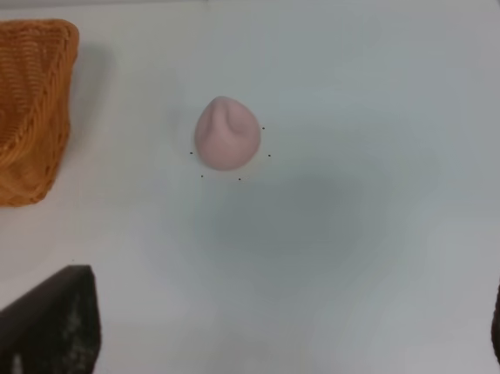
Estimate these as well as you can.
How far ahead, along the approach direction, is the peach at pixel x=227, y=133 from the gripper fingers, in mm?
350
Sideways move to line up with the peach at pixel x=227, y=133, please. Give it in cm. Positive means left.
4.8
